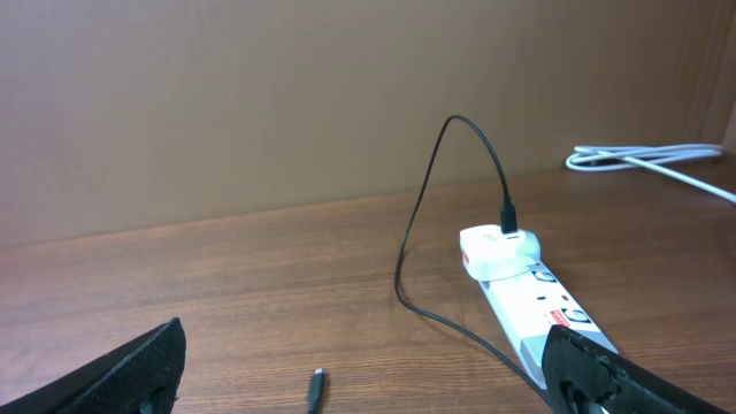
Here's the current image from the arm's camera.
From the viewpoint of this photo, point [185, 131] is 59 cm away.
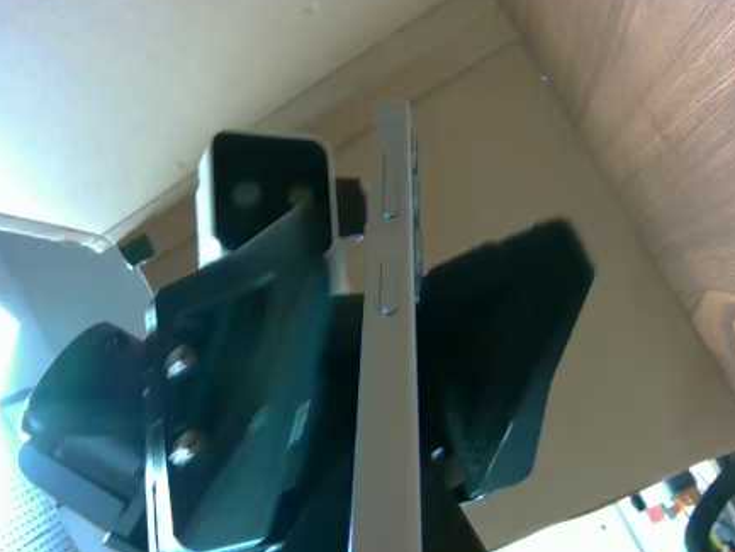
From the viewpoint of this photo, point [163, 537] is 11 cm away.
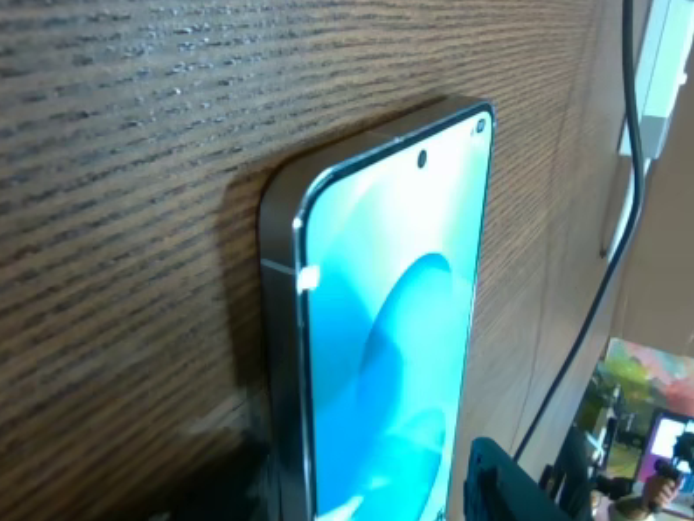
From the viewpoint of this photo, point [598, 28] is 23 cm away.
